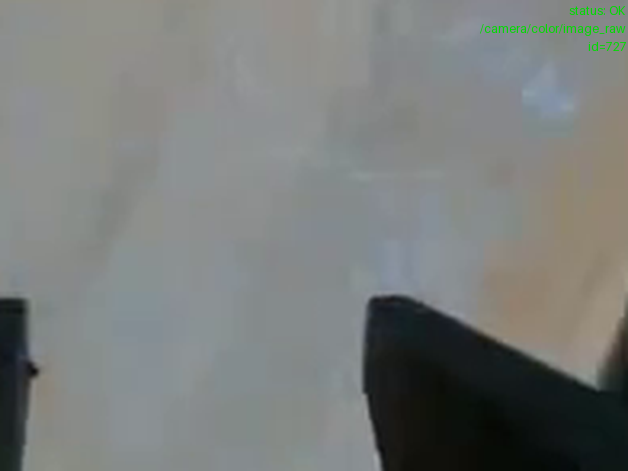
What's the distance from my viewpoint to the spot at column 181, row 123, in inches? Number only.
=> 9.8
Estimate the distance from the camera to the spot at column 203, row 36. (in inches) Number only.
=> 9.8
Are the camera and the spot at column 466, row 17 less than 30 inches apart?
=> yes
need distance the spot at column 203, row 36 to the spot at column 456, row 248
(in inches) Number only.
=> 3.6
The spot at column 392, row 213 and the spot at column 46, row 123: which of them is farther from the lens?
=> spot at column 392, row 213
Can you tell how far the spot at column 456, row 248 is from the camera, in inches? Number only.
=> 11.5
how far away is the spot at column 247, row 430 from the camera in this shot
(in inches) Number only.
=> 10.4
